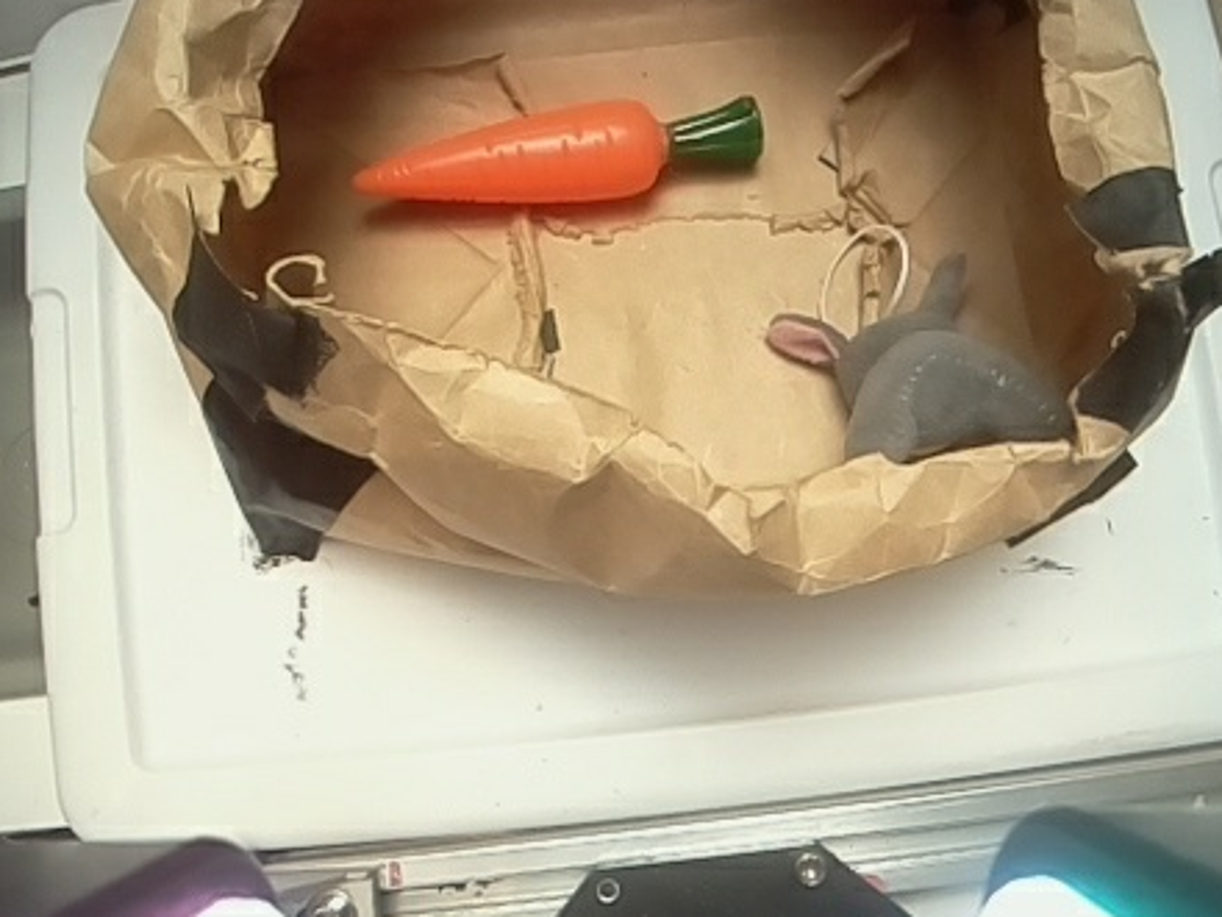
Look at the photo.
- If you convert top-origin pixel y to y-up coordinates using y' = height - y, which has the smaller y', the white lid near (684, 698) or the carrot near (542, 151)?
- The white lid
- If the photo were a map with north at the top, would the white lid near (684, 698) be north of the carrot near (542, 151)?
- No
